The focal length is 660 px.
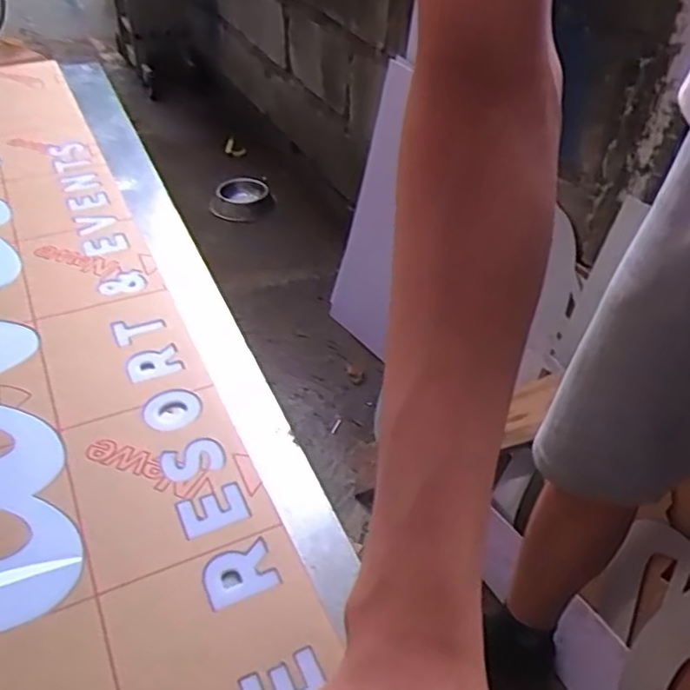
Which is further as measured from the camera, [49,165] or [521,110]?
[49,165]

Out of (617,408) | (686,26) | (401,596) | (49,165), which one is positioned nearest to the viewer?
(401,596)

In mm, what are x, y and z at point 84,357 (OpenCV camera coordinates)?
(-147, 7, 374)

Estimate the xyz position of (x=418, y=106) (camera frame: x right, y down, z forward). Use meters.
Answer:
(0.032, -0.105, 0.291)

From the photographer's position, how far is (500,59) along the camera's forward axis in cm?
27.5

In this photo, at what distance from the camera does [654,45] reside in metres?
0.850

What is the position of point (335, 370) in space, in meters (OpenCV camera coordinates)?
(-0.023, 0.059, 1.519)

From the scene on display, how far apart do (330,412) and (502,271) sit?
3.808 ft

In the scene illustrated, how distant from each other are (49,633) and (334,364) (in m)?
1.281

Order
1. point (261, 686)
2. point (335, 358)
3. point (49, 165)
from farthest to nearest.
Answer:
point (335, 358), point (49, 165), point (261, 686)

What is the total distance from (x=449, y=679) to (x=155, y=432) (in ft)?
0.634

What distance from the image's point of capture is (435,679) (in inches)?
7.81

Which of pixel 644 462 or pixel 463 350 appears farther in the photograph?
pixel 644 462

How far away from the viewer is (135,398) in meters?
0.349

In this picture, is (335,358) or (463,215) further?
(335,358)

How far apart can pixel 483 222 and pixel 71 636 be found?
23.1 cm

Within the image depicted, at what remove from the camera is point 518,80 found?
0.913 feet

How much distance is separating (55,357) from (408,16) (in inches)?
48.26

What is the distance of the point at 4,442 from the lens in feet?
1.073

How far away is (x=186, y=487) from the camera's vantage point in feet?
1.016

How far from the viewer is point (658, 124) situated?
867 mm

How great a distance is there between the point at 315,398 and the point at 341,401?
5.7 cm

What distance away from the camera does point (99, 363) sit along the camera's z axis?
0.370m
